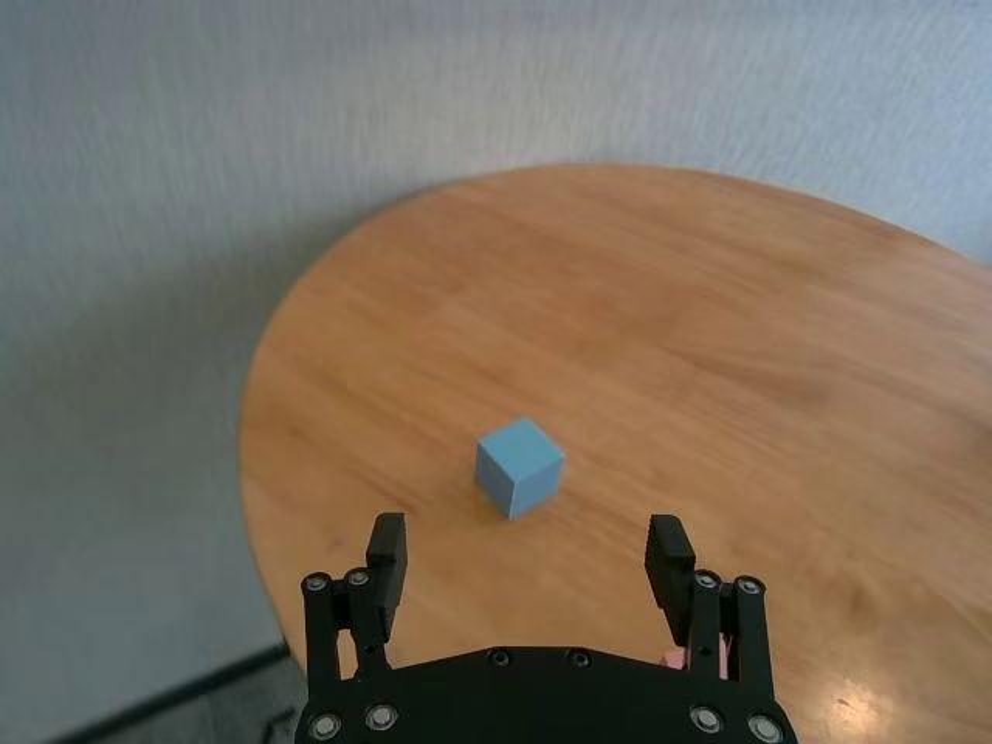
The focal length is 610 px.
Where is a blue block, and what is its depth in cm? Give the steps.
Position in the image: (518, 468)
Edge pixels: (482, 490), (554, 442)
Size in pixels = √((554 − 482)² + (490 − 442)²) = 87 px
Actual size ≈ 4.3 cm
Depth = focal length × actual size ÷ size in pixels = 610 × 4.3 ÷ 87 = 30.1 cm
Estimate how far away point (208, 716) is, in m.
0.94
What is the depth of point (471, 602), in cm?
26.3
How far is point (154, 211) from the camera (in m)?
0.45
